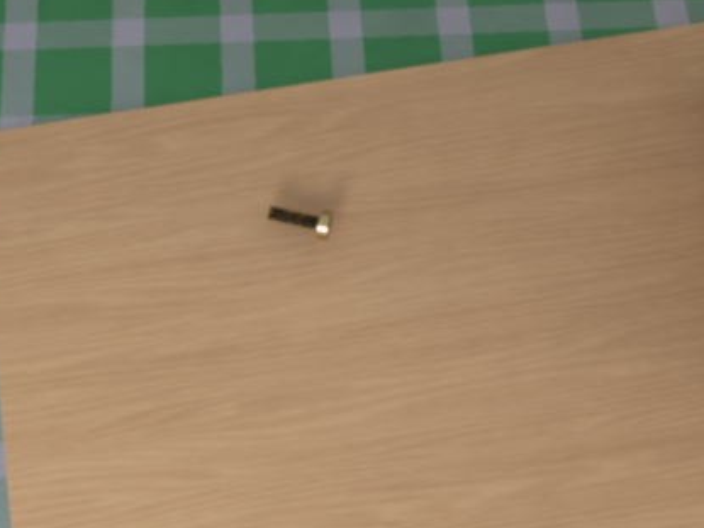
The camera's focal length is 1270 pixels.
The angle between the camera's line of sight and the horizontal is 66°.
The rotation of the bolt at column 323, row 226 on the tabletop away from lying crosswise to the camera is 12°.
